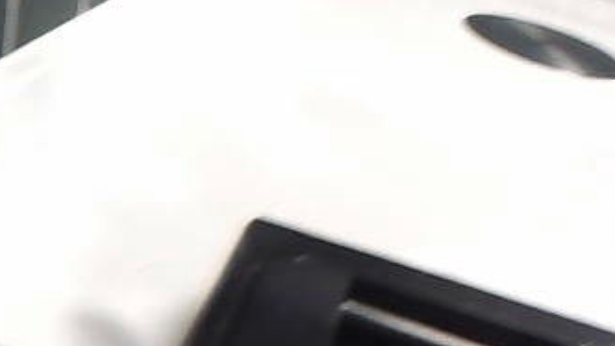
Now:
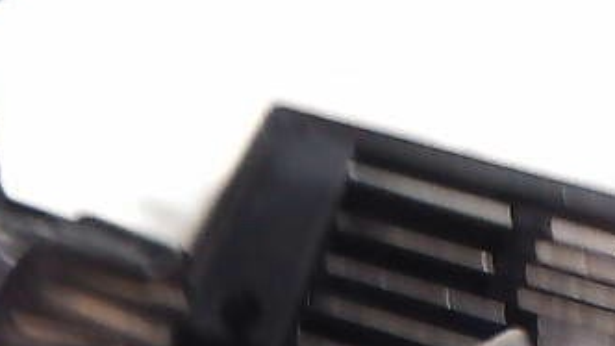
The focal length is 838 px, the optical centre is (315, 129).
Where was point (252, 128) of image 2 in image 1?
[232, 245]
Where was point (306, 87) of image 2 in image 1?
[290, 206]
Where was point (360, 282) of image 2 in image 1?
out of view
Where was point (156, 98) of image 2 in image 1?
[121, 212]
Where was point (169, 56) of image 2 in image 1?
[136, 165]
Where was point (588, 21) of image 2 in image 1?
[577, 148]
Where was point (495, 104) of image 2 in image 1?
[496, 233]
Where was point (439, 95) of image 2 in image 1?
[435, 220]
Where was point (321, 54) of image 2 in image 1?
[304, 170]
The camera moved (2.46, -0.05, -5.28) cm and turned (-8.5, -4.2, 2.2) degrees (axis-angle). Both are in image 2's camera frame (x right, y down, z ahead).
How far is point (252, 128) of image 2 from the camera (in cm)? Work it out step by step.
In image 1: (232, 245)
Lens distortion: small
Without the rotation = (232, 245) rotated by (8.5, 4.2, -2.2) degrees = (296, 122)
Parallax in x = 296 − 252 = 44 px
Pixels from centre = 296 − 315 = -19 px
Depth = (focal length × move right − pixels from centre × move ahead) ÷ parallax = (838 × 2.46 − (-19) × (-5.28)) ÷ 44 = (2061.48 − 100.32) ÷ 44 = 1961.16 ÷ 44 = 44.6 cm
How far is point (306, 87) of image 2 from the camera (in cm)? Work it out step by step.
In image 1: (290, 206)
Lens distortion: small
Without the rotation = (290, 206) rotated by (8.5, 4.2, -2.2) degrees = (352, 81)
Parallax in x = 352 − 306 = 46 px
Pixels from centre = 352 − 315 = 37 px
Depth = (focal length × move right − pixels from centre × move ahead) ÷ parallax = (838 × 2.46 − 37 × (-5.28)) ÷ 46 = (2061.48 − (-195.36)) ÷ 46 = 2256.84 ÷ 46 = 49.1 cm
